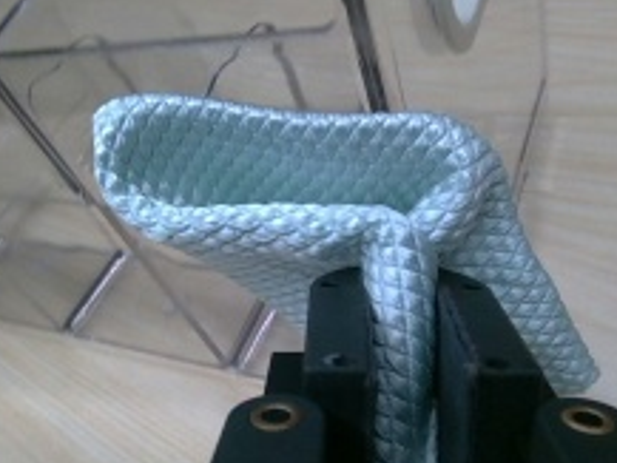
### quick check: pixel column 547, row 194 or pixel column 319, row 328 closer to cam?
Pixel column 319, row 328.

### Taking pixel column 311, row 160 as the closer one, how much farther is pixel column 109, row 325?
136 millimeters.

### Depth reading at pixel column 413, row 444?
82 millimeters.

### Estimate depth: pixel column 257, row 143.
108 millimeters.

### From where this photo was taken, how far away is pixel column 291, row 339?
210 millimeters.

